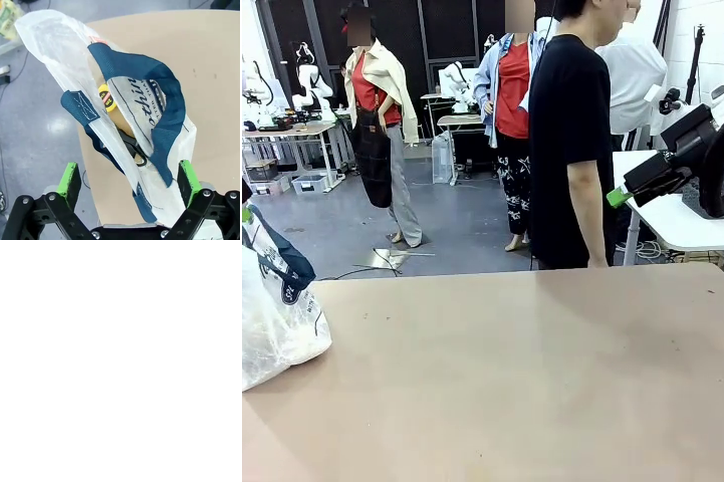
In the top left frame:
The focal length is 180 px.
1. Estimate depth: the surface at 198,165.
A. 0.44 metres
B. 1.13 metres
C. 0.71 metres
A. 0.44 metres
2. Estimate depth: the surface at 5,117.
A. 2.74 metres
B. 1.47 metres
B. 1.47 metres
3. Estimate depth: the surface at 197,62.
A. 0.41 metres
B. 0.18 metres
C. 0.27 metres
A. 0.41 metres
4. Estimate depth: the surface at 82,12.
A. 2.08 metres
B. 0.77 metres
C. 1.27 metres
C. 1.27 metres
5. Estimate depth: the surface at 48,114.
A. 2.04 metres
B. 1.41 metres
B. 1.41 metres
6. Estimate depth: the surface at 194,18.
A. 0.58 metres
B. 0.40 metres
B. 0.40 metres
